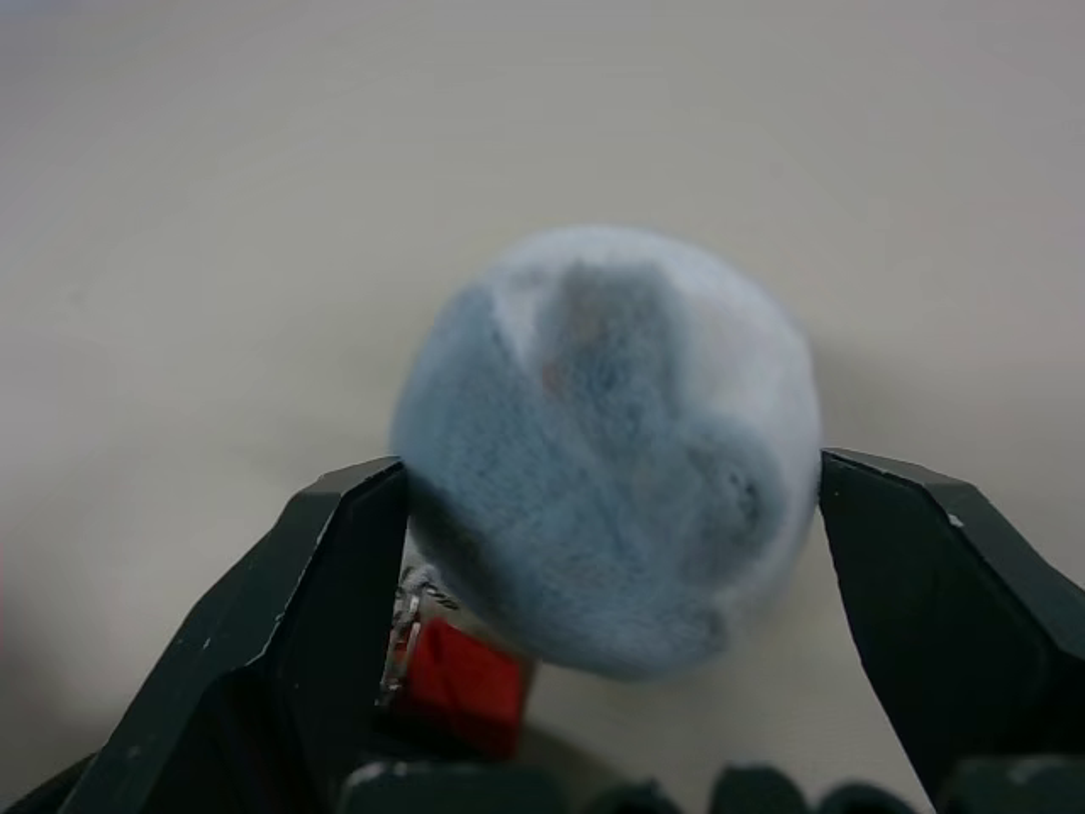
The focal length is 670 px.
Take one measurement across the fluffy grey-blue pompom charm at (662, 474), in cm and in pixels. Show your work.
Actual size ≈ 6.1 cm
Opposite edges: (419, 353), (801, 544)
Apparent size = √((801 - 419)² + (544 - 353)²) = 427 px
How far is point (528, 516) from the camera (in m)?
0.083
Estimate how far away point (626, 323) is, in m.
0.081
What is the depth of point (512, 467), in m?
0.084
